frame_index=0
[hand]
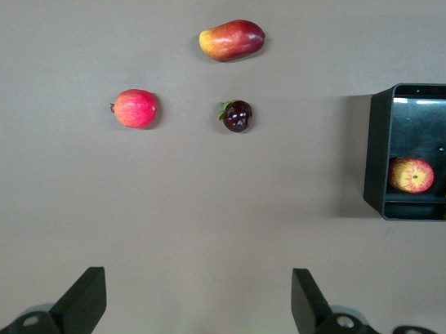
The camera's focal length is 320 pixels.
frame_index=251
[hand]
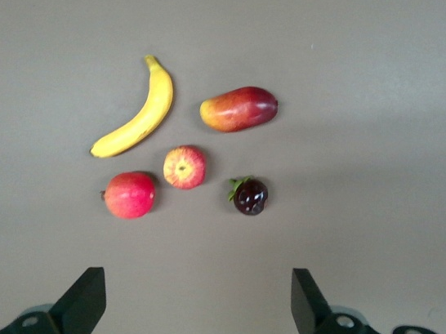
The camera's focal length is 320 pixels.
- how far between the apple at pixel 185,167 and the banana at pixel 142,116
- roughly 11.0cm
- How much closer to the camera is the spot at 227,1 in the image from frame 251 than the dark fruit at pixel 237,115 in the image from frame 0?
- 8.8cm
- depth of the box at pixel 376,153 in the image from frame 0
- roughly 60.5cm
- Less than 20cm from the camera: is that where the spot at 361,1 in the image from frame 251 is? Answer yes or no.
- no
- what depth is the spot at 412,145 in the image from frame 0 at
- roughly 65.2cm
